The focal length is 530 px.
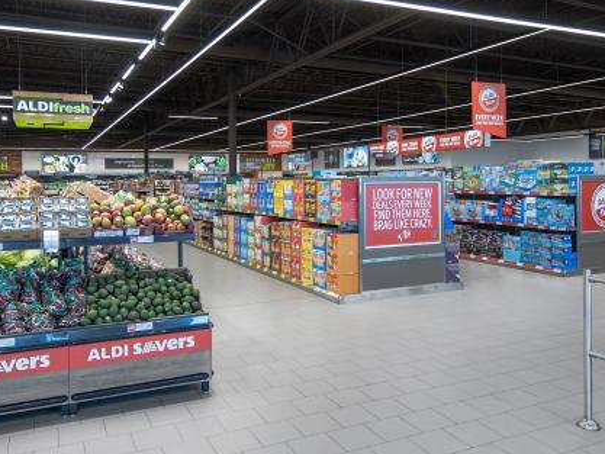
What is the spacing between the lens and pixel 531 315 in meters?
6.76

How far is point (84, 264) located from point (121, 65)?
11.0 m

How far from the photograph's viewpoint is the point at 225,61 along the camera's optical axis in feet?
48.0

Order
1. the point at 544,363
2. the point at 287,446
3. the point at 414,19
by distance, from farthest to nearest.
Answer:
the point at 414,19 > the point at 544,363 > the point at 287,446

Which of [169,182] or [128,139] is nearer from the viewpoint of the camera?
[169,182]

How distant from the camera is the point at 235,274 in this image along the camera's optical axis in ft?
33.0

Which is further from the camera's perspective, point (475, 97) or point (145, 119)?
point (145, 119)

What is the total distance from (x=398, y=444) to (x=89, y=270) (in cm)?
337

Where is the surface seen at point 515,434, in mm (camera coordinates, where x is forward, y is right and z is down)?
(3560, 1392, 1350)

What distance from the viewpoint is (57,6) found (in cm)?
982

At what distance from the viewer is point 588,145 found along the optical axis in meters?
25.2

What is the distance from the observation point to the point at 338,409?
3954 mm

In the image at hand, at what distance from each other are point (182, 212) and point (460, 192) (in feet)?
27.8

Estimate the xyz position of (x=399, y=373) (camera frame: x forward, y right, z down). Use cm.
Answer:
(471, 85, 127)

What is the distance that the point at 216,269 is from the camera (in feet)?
35.6

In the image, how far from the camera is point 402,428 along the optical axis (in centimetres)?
365

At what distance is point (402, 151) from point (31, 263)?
17.3 m

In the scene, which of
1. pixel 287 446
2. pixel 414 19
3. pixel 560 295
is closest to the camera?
pixel 287 446

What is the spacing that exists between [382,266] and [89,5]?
24.2ft

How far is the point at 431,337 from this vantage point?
5.83m

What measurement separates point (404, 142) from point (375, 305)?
569 inches

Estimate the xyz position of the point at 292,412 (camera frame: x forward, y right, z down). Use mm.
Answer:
(3903, -79, 1338)

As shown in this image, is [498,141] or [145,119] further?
[498,141]
